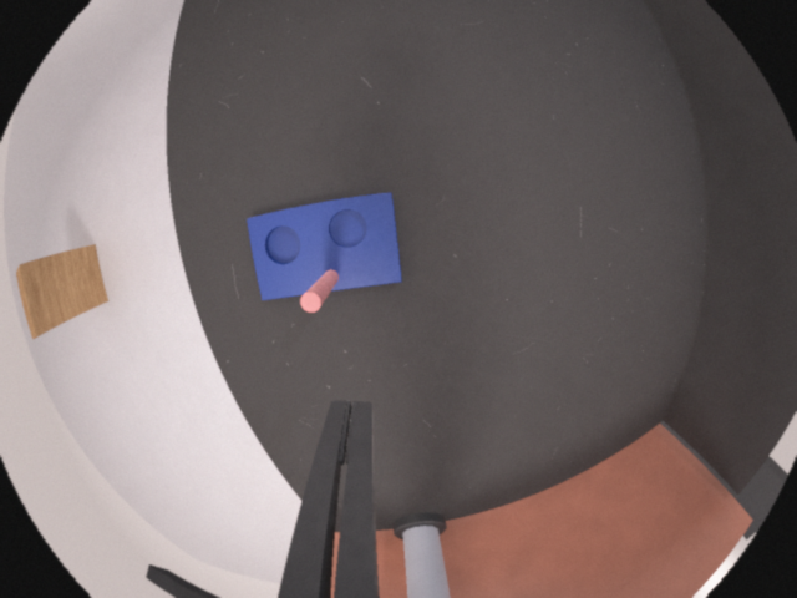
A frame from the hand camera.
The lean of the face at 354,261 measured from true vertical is 90°.
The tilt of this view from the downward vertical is 17°.
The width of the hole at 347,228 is 0.029 metres.
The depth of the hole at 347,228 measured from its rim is 0.006 metres.
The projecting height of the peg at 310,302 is 0.066 metres.
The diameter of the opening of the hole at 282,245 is 0.031 metres.
